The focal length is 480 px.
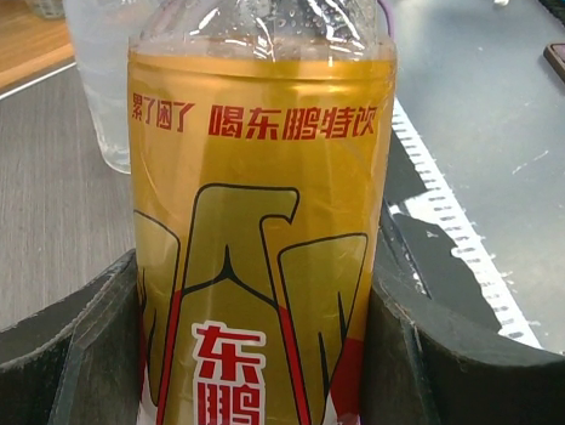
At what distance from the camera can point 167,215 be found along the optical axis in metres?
0.094

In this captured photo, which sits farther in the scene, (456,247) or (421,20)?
(421,20)

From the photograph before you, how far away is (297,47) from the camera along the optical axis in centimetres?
8.4

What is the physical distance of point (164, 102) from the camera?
87 millimetres

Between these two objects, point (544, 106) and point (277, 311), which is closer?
point (277, 311)

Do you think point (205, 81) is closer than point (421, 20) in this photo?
Yes

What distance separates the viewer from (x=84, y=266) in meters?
0.363

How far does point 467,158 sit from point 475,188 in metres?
0.038

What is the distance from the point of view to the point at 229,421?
10.3 centimetres

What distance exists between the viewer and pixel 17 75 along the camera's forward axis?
46.3 centimetres

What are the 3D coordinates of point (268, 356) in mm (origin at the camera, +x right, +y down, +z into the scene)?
(-3, 30, 99)

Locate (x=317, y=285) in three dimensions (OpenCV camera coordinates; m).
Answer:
(0.007, 0.015, 0.097)

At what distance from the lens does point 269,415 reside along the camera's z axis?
10.3 centimetres

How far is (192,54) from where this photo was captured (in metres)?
0.083

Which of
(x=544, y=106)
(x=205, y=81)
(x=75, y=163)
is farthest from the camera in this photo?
(x=544, y=106)

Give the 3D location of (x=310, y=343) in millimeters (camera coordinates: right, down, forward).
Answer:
(6, 27, 100)

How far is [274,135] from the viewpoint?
8.5 centimetres

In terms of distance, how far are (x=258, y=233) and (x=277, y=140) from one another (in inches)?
0.73

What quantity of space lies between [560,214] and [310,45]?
43.6 cm

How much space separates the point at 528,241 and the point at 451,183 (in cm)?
8.1

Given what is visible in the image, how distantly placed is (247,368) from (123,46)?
0.905ft

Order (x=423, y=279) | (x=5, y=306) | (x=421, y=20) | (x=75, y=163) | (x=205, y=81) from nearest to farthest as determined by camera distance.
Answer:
(x=205, y=81), (x=5, y=306), (x=423, y=279), (x=75, y=163), (x=421, y=20)

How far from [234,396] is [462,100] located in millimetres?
498
